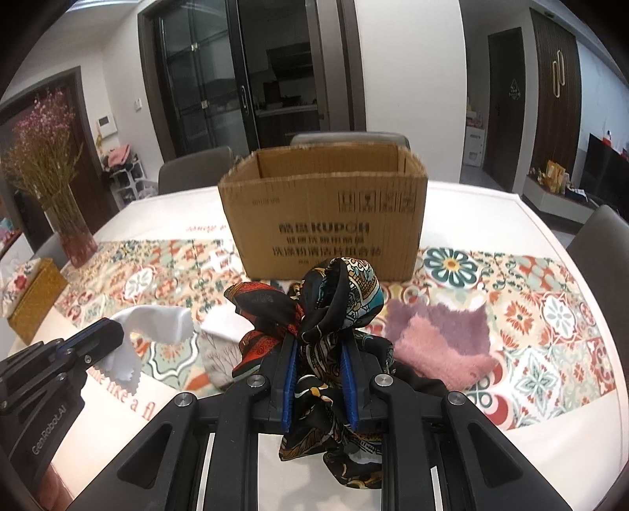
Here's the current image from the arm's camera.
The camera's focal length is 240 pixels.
The point at (502,189) vs the point at (178,87): is the first one nearer the camera? -> no
Q: distance between the point at (313,322) and the point at (174,294)? -> 335 mm
How much distance separates the camera from the point at (432,405)? -> 66 mm
distance from camera to the point at (129,282)? -> 384 mm
Depth estimate for the point at (313,322), please. -> 104 mm
Compute the depth of the point at (174,294) in camera coordinates. -> 345 mm
How far is the point at (172,220) from me, looking through this camera? -> 563 mm
